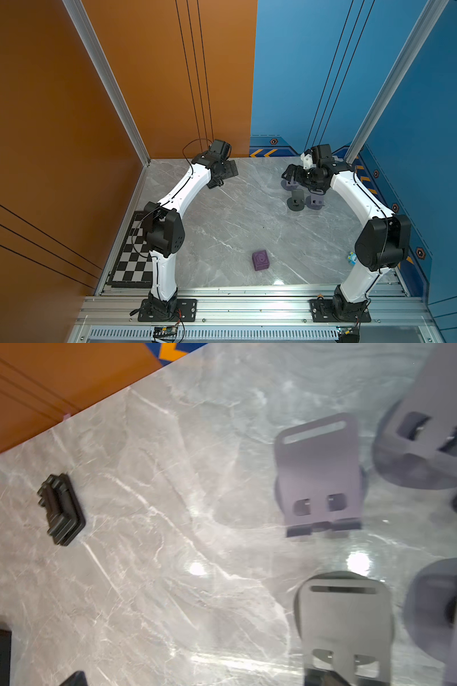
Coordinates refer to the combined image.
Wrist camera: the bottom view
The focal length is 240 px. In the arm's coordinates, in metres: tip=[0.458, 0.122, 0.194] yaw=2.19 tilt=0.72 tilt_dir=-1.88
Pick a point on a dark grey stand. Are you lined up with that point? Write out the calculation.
Dark grey stand: pixel (346, 620)
Where the gripper would land if lowered vertically: (283, 614)
Gap right in the image ≈ 0.056 m
Gap up in the image ≈ 0.010 m, ignoring height (the point only appears below the landing spot because of the viewpoint)
Image right, in the arm's axes = (cos(yaw), sin(yaw)) = (cos(2.19), sin(2.19)) = (-0.580, 0.814)
Image up, in the arm's axes = (-sin(yaw), cos(yaw)) = (-0.814, -0.580)
Move = gap right * image right + gap up * image up = 0.056 * (-0.580, 0.814) + 0.010 * (-0.814, -0.580) = (-0.041, 0.040) m
Goal = tip + move = (0.458, 0.122) + (-0.041, 0.040) = (0.417, 0.162) m
Length of the move = sqrt((-0.041)^2 + 0.040^2) = 0.057 m
Lined up (within 0.02 m)? 0.057 >= 0.02, so no
